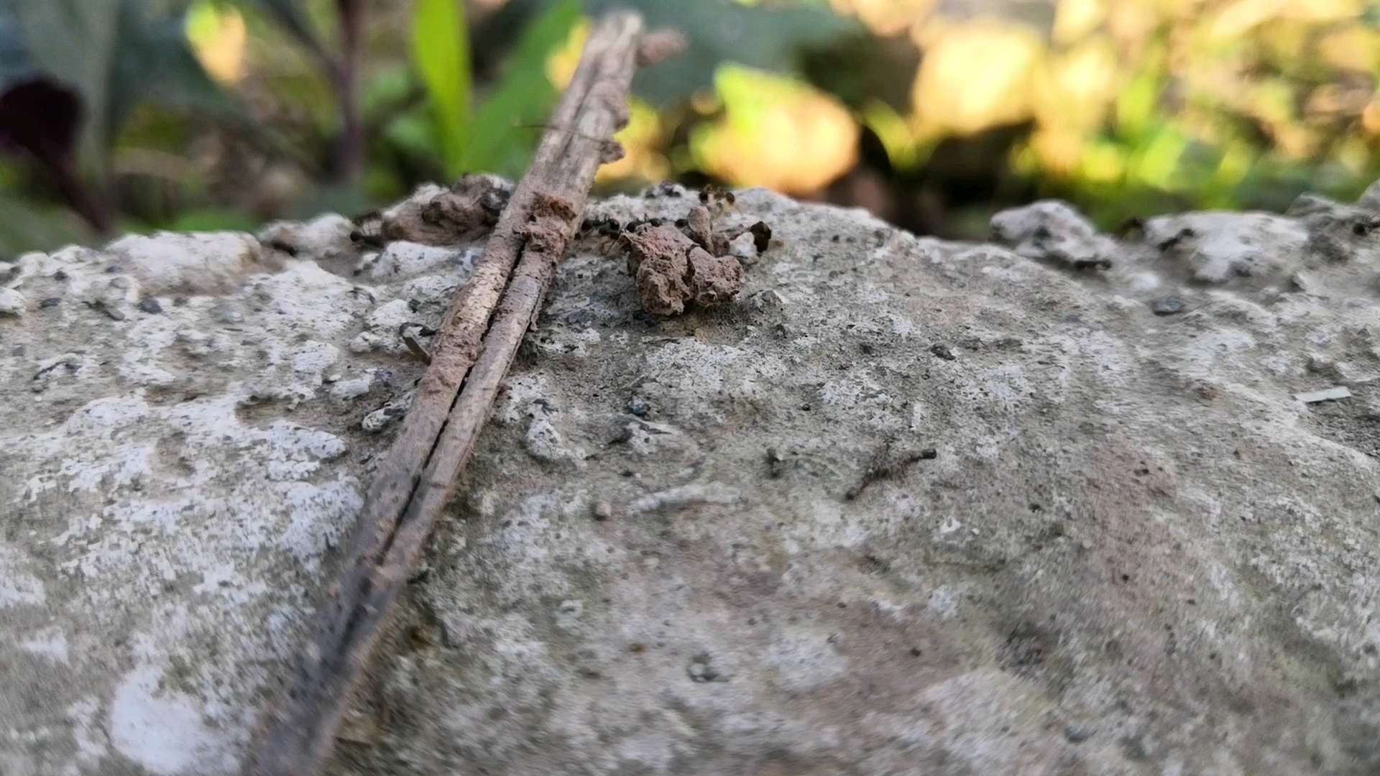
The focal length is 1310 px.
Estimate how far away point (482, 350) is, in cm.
13.6
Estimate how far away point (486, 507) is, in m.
0.13
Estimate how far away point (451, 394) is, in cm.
13.1
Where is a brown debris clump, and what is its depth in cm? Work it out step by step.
Pixel: (448, 214)
Edge pixels: (382, 235), (508, 195)
Apparent span = sqrt((508 - 382)**2 + (235 - 195)**2) = 132 px
True span ~ 1.6 cm
Depth = focal length * true span / apparent span = 1310 * 1.6 / 132 = 15.9 cm
